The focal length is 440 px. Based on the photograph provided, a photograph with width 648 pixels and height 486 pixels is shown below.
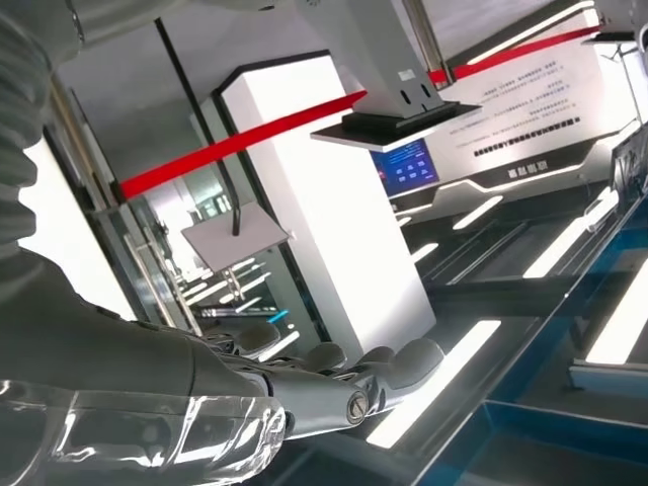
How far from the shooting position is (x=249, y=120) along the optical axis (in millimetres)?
3547

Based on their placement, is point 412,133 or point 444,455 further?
point 444,455

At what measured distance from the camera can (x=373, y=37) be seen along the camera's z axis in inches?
49.70

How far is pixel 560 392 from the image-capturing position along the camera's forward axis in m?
2.475

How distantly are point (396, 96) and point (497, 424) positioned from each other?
1.938m

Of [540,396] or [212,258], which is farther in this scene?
[540,396]

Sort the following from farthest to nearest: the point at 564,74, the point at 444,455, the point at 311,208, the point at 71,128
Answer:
the point at 564,74 > the point at 311,208 > the point at 444,455 > the point at 71,128

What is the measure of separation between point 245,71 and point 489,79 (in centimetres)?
409.4

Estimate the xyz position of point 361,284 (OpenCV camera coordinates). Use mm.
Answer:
(316, 341, 3618)

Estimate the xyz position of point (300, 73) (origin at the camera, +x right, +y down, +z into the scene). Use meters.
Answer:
(-0.198, -1.418, 3.662)

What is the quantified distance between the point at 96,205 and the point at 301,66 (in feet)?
9.615

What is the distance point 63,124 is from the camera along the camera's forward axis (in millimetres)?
1151

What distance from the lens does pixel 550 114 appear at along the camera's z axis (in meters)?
5.900

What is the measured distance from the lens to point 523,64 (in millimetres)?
5902

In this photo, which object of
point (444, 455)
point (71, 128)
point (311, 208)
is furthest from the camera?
point (311, 208)

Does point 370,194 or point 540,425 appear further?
point 370,194

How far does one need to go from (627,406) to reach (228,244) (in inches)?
87.69

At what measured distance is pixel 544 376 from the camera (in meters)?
2.642

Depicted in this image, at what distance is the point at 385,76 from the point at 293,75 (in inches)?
101.37

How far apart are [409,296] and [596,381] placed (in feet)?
5.769

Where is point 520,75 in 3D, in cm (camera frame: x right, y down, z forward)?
(270.1, -229.8, 593.6)

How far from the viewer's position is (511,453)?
2.202 metres

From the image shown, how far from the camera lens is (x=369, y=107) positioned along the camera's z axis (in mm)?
1334
